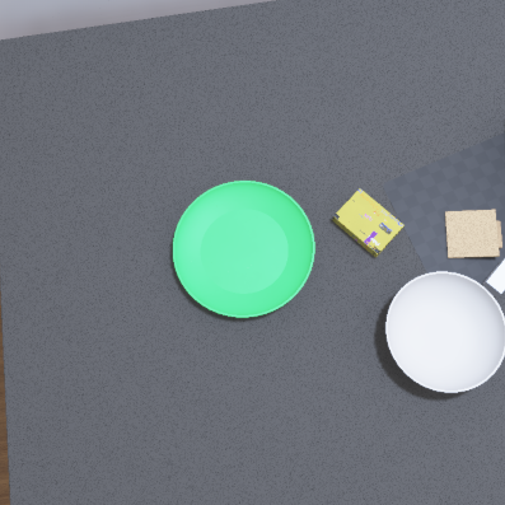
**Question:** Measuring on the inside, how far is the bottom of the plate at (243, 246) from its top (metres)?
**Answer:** 0.023

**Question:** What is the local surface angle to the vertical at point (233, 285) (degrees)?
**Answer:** 89

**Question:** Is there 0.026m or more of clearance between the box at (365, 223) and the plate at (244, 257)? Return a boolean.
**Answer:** true

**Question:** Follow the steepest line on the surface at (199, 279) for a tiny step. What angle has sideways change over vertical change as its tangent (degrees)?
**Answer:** 68

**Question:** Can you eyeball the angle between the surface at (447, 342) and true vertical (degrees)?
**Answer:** 90

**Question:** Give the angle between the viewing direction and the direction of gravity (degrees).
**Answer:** 16

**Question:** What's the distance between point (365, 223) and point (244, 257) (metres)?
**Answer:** 0.221

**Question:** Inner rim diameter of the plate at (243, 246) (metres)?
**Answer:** 0.240

